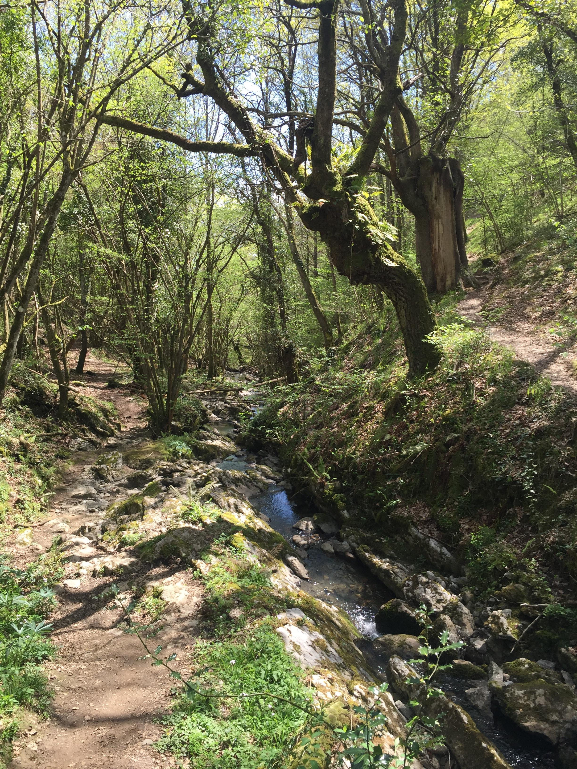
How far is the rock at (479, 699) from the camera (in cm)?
364.6
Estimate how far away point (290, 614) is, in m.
3.764
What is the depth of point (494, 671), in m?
3.771
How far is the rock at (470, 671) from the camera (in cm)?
395.5
